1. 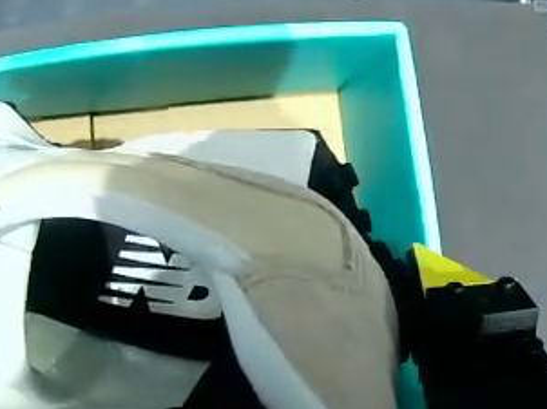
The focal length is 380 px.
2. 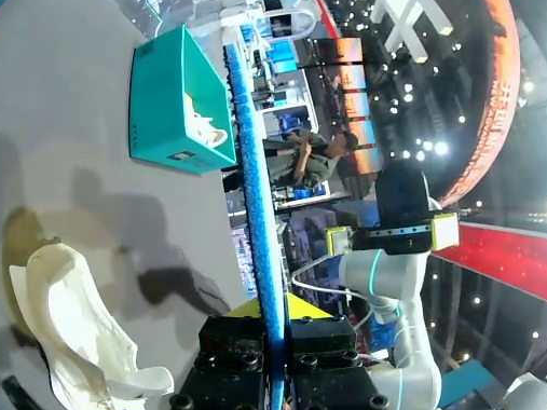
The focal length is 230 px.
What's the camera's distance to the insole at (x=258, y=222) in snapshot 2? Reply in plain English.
The insole at (x=258, y=222) in snapshot 2 sits about 63 millimetres away.
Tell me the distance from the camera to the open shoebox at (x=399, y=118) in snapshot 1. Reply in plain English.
The open shoebox at (x=399, y=118) in snapshot 1 sits about 190 millimetres away.
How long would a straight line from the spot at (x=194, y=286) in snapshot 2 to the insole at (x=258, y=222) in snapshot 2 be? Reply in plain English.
I get 583 millimetres.
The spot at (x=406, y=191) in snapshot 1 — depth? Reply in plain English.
Somewhere near 198 millimetres.
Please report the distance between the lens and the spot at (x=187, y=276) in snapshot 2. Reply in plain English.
Roughly 545 millimetres.
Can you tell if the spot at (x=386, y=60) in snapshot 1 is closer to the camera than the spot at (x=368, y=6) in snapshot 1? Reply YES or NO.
YES
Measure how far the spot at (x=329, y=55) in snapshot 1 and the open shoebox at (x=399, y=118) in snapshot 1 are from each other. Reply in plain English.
54 millimetres or so.
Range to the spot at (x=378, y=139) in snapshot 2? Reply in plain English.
That's 5894 millimetres.
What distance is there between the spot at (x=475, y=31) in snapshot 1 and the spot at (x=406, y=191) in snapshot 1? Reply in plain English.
Looks like 244 millimetres.
